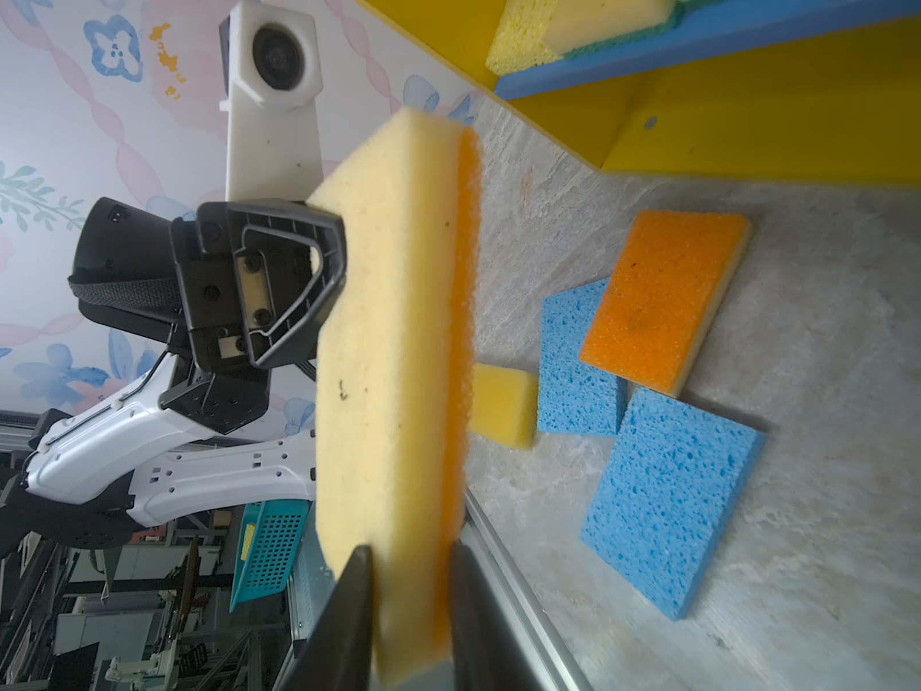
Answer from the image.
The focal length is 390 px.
How far apart are the blue sponge at pixel x=684, y=454 and the yellow sponge at pixel x=504, y=390 in real space, point to point?
Approx. 162 millimetres.
Which lies at the greater depth: the yellow sponge at pixel x=504, y=390 or the orange sponge at pixel x=684, y=250?
The yellow sponge.
What is the maximum extent of the blue sponge at pixel x=684, y=454?
Approx. 117 millimetres.
